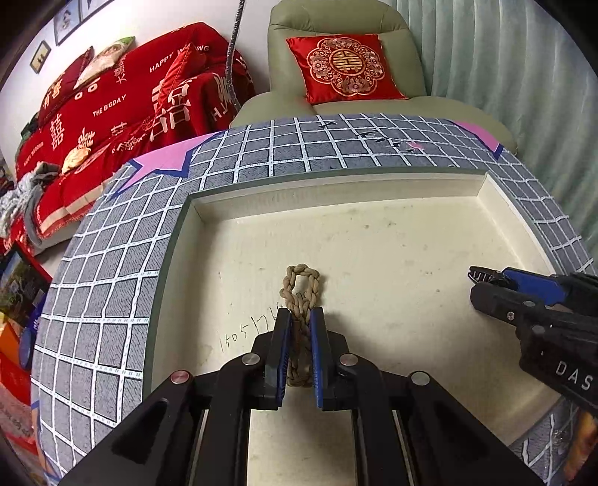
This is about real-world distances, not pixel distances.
dist the spot at pixel 218,159 to the spot at pixel 278,255?
=> 7.5in
How far away does the spot at pixel 435,124 sit from the point where this was shot?
=> 12.7in
Work out how far the spot at pixel 115,276 is from the camera's viewpoint.
=> 6.6in
Please tell me whether the spot at pixel 371,423 or the spot at pixel 278,255 is farther from the camera.
=> The spot at pixel 278,255
